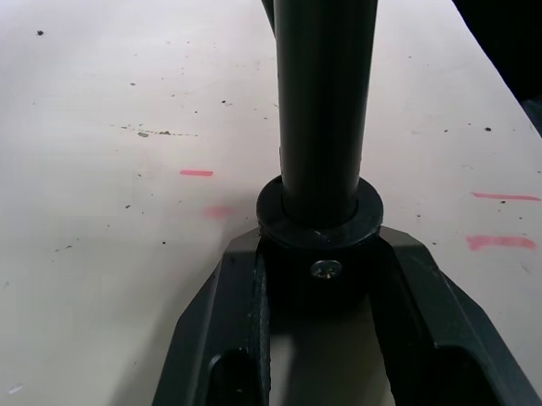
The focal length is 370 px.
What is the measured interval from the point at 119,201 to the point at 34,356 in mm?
49

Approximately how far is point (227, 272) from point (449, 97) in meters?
0.14

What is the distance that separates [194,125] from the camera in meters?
0.14

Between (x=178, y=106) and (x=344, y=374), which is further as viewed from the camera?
(x=178, y=106)

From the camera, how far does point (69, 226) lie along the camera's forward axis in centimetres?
11.0

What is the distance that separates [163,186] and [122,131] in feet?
0.13

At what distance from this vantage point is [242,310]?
6.2 centimetres

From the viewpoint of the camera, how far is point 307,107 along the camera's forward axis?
0.06m

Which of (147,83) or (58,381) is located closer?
(58,381)

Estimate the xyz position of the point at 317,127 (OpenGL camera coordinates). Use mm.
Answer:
(8, 14, -65)

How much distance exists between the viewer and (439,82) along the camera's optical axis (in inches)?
6.68

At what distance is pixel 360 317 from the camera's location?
0.09m

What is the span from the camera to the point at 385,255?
77 mm

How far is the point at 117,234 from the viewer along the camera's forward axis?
0.11 meters

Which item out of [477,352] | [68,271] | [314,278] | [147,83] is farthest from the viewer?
[147,83]

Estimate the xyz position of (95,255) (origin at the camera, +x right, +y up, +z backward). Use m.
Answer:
(-0.050, -0.015, -0.103)

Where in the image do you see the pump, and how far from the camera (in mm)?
(322,100), 63 mm

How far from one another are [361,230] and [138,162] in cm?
8.8
